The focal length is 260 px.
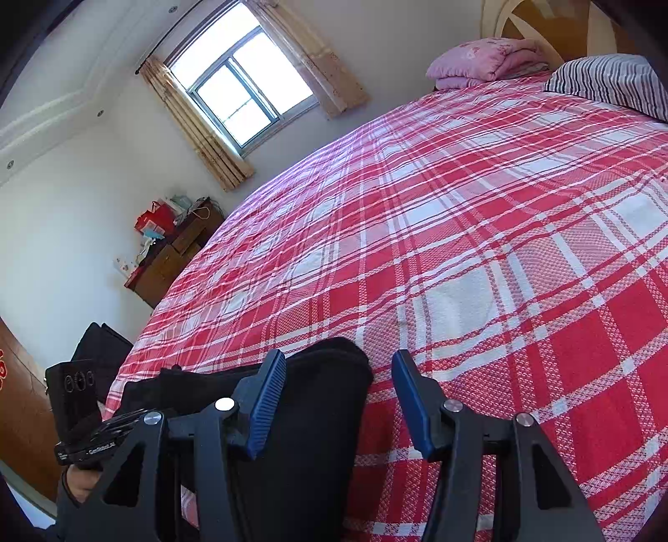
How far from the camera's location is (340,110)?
1.661m

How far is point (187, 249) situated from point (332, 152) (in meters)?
1.836

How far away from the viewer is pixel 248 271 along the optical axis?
463 mm

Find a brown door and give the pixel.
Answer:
(21,417)

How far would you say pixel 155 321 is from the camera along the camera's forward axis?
2.172 ft

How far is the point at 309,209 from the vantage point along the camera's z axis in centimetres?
50.5

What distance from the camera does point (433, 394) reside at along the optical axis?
80mm

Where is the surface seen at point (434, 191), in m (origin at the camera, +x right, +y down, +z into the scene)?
(0.122, -0.119, 0.286)

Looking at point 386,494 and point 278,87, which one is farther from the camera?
point 278,87

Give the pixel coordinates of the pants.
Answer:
[305, 438]

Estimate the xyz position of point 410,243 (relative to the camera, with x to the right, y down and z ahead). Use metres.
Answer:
(0.070, -0.042, 0.234)

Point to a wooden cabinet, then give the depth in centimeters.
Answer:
(175,259), 192.1 centimeters

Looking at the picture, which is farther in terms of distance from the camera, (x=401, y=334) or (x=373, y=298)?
(x=373, y=298)

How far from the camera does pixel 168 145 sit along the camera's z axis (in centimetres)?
203.6

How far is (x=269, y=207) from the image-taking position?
794 mm

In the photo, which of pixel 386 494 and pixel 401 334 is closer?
pixel 386 494

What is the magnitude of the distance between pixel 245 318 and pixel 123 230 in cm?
267.6

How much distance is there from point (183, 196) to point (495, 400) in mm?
3174

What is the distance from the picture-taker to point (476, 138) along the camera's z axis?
0.332 m

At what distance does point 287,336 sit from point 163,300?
0.745m
